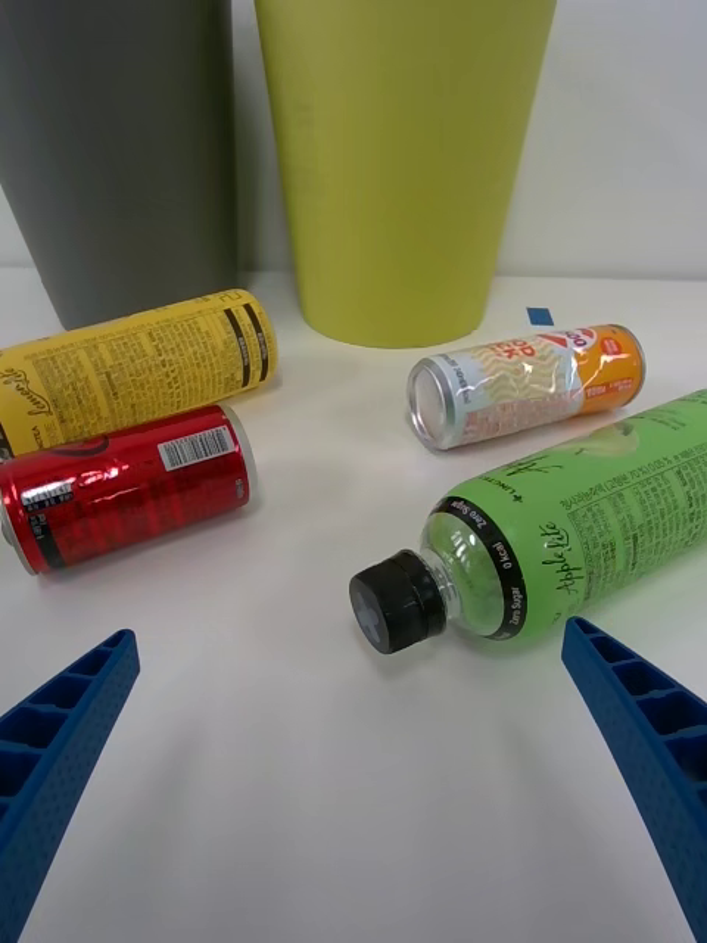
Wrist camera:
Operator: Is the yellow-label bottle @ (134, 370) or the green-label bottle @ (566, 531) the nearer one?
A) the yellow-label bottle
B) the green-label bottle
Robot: B)
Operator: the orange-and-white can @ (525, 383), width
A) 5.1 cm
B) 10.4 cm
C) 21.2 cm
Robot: A)
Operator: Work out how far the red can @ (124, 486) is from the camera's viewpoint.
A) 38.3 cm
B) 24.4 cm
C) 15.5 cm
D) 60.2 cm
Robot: B)
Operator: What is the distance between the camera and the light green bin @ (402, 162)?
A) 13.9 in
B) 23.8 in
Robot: A)
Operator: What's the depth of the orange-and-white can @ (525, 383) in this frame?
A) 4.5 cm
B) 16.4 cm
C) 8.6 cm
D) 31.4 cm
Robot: D)
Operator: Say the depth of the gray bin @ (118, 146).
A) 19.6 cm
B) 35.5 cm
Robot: B)
